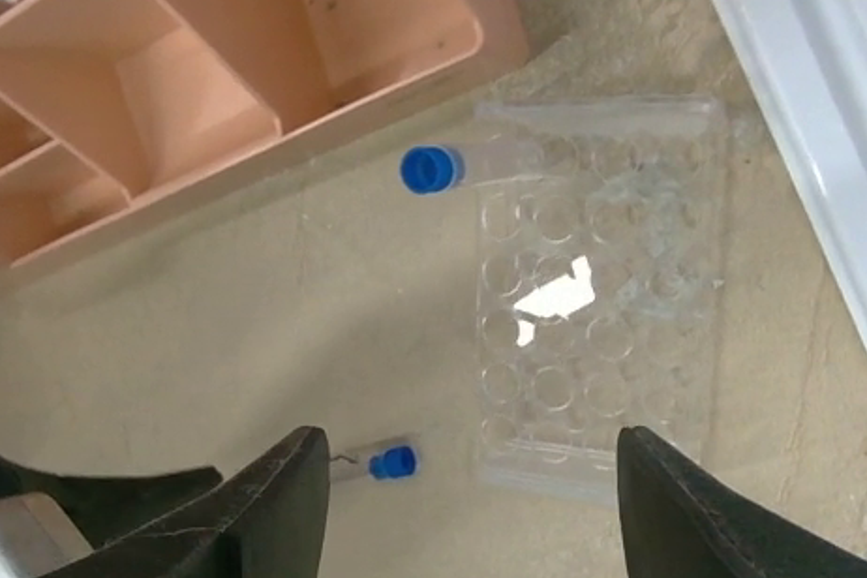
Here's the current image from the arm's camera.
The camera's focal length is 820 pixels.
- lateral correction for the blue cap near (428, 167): left
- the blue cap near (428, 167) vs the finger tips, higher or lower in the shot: higher
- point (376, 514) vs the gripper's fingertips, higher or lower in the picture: lower
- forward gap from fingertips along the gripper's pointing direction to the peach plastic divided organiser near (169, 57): 21 centimeters
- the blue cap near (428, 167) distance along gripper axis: 10 centimeters
